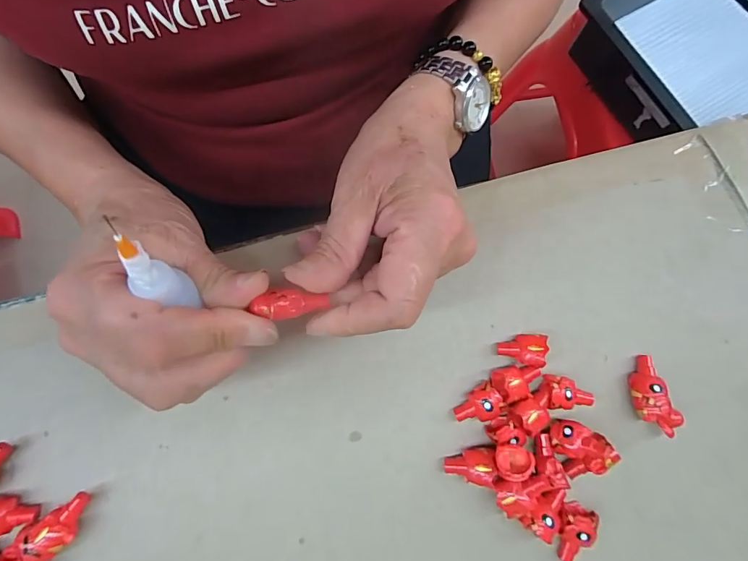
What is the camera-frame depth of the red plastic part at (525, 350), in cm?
22.2
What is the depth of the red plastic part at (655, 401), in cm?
21.6
